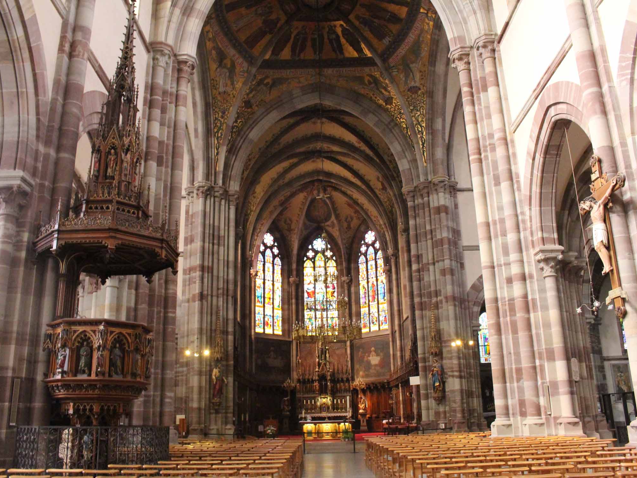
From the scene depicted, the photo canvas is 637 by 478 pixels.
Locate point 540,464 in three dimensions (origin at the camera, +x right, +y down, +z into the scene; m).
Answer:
(2.13, 2.16, 5.88)

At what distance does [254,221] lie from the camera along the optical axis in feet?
103

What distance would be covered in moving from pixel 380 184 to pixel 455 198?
8269 mm

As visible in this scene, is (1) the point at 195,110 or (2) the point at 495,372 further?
(1) the point at 195,110

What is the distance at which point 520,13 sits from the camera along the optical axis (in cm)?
1295

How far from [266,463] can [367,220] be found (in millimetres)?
28089

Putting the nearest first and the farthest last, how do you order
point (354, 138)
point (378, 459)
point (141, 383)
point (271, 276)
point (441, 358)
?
1. point (141, 383)
2. point (378, 459)
3. point (441, 358)
4. point (354, 138)
5. point (271, 276)

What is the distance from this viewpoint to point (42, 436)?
7.80 metres

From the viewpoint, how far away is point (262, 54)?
2235 cm

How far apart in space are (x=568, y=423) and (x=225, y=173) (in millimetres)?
15916

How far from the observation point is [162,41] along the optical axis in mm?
13966

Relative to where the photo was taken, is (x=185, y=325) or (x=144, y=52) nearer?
(x=144, y=52)

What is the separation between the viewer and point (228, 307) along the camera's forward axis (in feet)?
73.7

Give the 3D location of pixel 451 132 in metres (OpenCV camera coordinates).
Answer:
(4.91, -3.92, 22.64)

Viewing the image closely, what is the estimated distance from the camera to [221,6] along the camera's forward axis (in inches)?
782

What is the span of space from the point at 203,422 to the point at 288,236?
59.0ft

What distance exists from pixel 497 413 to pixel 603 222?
5.61m

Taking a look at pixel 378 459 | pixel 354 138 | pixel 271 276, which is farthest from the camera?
pixel 271 276

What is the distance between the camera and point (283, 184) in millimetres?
32324

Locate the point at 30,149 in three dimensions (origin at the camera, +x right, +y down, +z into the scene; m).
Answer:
(-4.31, -1.33, 9.10)

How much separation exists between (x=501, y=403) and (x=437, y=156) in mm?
11586

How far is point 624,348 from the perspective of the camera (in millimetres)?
23361
